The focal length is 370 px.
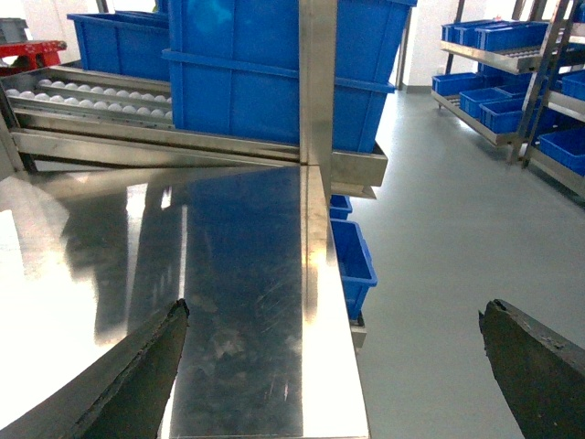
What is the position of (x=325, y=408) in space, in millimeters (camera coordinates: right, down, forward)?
(22, 147, 296)

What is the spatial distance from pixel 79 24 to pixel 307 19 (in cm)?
84.6

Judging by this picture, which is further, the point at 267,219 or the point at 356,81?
the point at 356,81

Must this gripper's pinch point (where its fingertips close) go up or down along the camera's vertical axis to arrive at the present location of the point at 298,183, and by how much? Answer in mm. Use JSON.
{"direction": "up", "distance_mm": 106}

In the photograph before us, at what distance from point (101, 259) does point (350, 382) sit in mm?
353

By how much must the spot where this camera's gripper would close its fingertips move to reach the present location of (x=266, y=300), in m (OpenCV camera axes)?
(-0.045, 0.058, 0.306)

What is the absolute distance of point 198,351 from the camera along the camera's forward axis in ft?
1.135

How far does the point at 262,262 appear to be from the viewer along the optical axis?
0.469m

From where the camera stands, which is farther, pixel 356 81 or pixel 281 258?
pixel 356 81

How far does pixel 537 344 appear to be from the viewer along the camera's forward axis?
76mm

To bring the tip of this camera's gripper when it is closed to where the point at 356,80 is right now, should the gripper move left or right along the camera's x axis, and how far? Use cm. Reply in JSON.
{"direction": "right", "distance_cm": 11.1}

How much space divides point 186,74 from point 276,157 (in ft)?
0.827

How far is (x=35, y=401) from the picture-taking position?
30.2cm

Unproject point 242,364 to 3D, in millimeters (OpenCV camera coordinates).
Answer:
(-51, 125, 333)

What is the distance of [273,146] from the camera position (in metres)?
0.789

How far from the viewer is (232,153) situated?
2.595ft

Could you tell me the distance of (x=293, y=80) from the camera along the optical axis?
75.2cm

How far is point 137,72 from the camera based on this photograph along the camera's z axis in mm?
1180

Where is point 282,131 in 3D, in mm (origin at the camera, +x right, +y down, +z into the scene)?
(-35, -213, 811)

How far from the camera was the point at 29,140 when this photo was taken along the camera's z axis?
0.730 meters

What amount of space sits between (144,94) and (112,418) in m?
1.208

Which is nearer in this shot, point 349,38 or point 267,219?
point 267,219

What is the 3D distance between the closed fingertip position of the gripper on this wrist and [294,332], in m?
0.279

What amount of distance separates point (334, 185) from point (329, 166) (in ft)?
0.375

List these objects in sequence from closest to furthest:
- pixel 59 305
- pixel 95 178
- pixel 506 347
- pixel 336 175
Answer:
1. pixel 506 347
2. pixel 59 305
3. pixel 95 178
4. pixel 336 175

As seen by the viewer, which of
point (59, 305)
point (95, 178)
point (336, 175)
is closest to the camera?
point (59, 305)

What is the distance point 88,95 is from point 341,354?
105.5cm
